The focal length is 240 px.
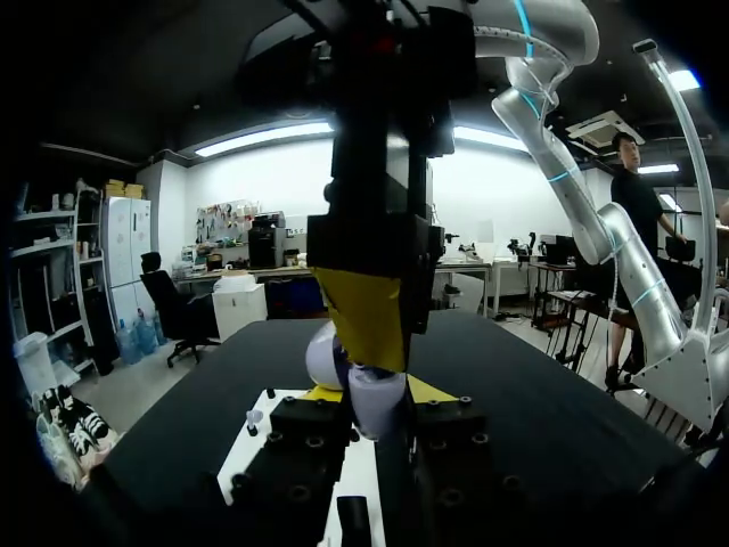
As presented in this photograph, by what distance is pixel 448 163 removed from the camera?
297.6cm

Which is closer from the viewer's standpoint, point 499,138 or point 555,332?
point 555,332

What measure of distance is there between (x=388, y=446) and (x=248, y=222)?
3.357 metres

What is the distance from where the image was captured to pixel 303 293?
2711 mm

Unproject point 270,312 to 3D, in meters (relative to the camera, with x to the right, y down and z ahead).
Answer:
(-1.263, 0.291, 2.529)

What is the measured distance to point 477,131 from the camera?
8.321 feet

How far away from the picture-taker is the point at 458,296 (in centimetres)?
295.0

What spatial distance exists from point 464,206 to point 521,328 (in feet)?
5.837

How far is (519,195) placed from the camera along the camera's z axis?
3079 millimetres

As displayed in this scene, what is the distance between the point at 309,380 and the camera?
1.177 ft

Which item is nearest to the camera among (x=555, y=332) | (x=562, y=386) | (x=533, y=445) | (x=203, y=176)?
(x=533, y=445)

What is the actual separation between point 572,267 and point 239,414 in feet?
9.856

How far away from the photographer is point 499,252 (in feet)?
10.343

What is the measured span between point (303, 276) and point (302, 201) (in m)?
1.025

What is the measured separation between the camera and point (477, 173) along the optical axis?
9.877ft

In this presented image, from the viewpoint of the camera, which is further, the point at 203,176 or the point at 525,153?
the point at 525,153

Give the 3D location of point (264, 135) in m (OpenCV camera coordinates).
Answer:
(-1.451, -1.895, 2.296)
